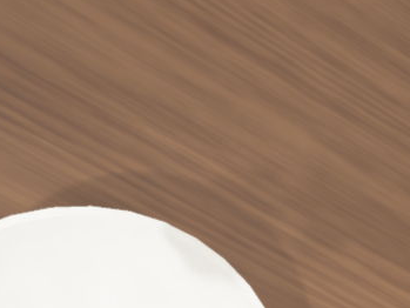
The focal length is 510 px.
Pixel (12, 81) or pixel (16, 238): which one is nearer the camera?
pixel (16, 238)
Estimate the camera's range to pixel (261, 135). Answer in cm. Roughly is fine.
25cm
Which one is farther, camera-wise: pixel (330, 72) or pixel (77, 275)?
pixel (330, 72)
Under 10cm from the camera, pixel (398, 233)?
no
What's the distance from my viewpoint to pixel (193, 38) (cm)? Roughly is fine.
26cm
